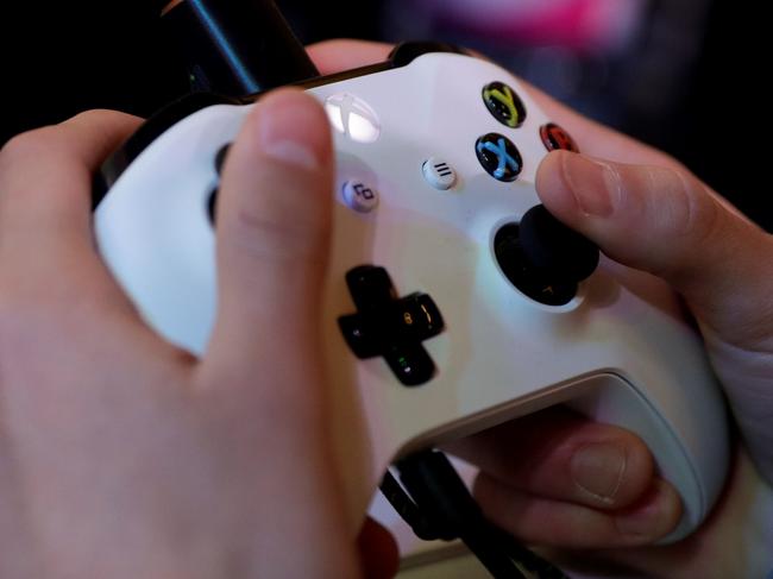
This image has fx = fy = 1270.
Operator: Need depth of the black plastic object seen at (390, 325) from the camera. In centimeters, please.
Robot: 24.4 centimeters
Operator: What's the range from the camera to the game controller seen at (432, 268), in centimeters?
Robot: 25.4 centimeters
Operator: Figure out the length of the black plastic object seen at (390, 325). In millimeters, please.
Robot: 26 millimeters
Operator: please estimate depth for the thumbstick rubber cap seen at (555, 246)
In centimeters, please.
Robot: 25.8 centimeters
